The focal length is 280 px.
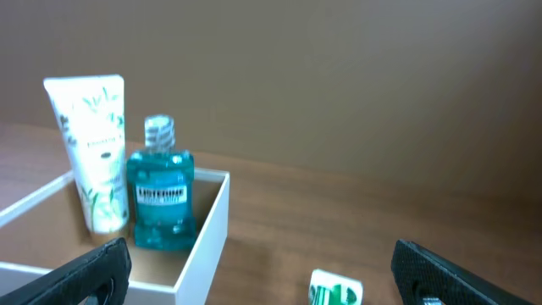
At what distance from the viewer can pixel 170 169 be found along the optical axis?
1.022ft

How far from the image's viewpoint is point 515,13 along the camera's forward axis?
467mm

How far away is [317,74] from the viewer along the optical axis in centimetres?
55.8

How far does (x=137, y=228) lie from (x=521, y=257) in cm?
56.2

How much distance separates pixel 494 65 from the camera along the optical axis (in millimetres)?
501

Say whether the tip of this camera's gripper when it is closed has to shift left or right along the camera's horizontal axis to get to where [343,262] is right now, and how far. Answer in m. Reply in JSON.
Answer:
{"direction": "right", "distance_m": 0.103}

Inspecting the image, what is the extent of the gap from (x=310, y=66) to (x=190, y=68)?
0.258 metres

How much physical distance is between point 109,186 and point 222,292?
18.1 cm

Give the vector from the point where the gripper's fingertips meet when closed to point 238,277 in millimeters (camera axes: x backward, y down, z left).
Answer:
(-237, 118, 36)

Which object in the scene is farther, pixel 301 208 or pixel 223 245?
pixel 301 208

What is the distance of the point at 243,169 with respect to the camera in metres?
0.602

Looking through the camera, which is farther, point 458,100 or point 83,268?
point 458,100

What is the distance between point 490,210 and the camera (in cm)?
54.3

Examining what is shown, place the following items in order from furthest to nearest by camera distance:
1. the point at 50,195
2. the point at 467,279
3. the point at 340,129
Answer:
the point at 340,129 → the point at 50,195 → the point at 467,279

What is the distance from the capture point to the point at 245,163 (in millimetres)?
636

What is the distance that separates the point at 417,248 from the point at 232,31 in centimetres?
55.3

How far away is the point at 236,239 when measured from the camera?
1.293 ft

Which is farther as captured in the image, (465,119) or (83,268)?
(465,119)

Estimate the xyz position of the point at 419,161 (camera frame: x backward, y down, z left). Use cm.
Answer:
(-59.3, 2.1, -32.8)

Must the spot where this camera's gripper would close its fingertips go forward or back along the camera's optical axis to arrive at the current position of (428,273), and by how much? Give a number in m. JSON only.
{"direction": "back", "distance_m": 0.019}

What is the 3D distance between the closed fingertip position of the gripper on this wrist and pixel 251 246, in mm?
307

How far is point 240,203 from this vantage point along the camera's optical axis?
47.9 centimetres

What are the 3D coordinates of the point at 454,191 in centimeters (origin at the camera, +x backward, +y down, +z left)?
(-60.6, 8.8, -41.4)

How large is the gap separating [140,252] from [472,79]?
2.081ft

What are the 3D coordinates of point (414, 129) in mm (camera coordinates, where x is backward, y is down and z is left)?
(-569, -47, -304)

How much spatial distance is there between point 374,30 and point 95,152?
0.497m

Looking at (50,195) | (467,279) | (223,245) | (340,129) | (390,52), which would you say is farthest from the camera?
(340,129)
